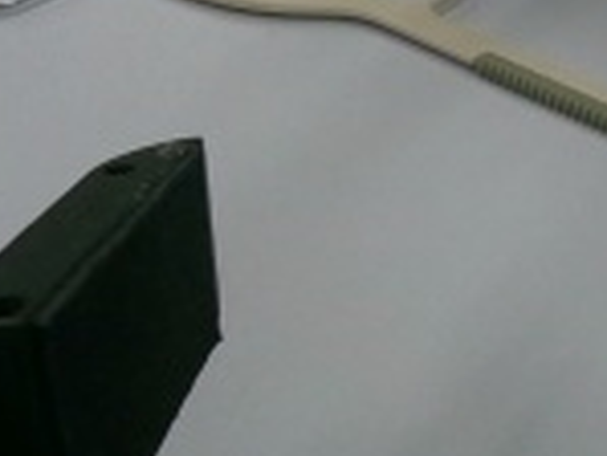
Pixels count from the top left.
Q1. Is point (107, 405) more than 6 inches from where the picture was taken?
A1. no

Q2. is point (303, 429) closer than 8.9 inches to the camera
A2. yes

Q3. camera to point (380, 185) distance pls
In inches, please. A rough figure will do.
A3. 8 inches

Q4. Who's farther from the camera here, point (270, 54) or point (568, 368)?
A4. point (270, 54)

